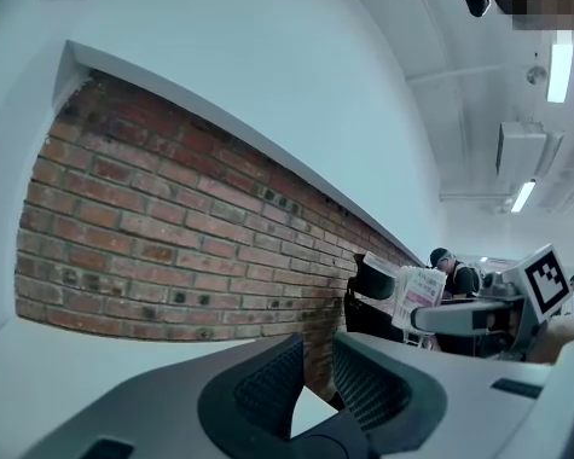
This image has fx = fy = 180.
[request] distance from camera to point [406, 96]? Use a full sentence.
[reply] From the lens, point [406, 96] is about 1.35m away.
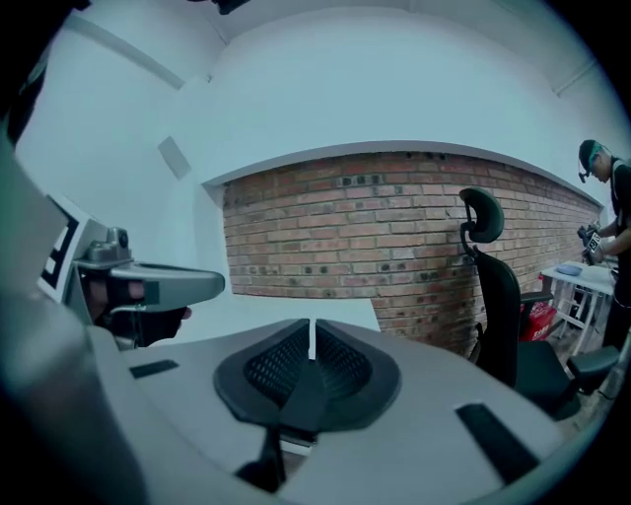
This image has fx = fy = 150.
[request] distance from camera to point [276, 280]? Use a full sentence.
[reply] From the lens, point [276, 280] is about 0.77m away.
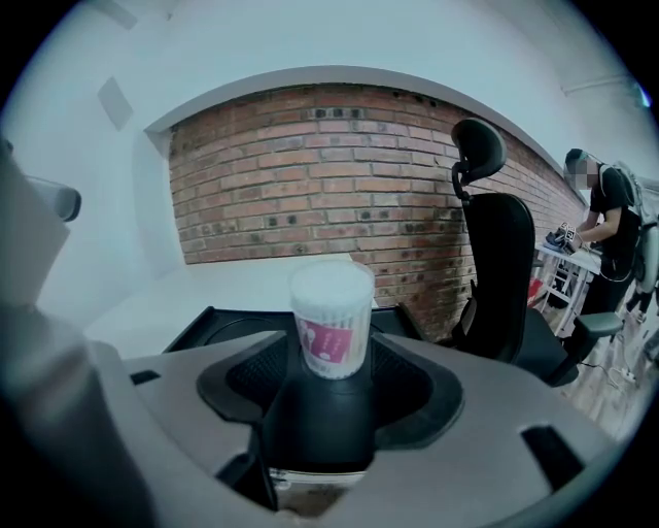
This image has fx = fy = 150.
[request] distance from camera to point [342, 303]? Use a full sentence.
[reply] From the lens, point [342, 303] is about 0.09m away.
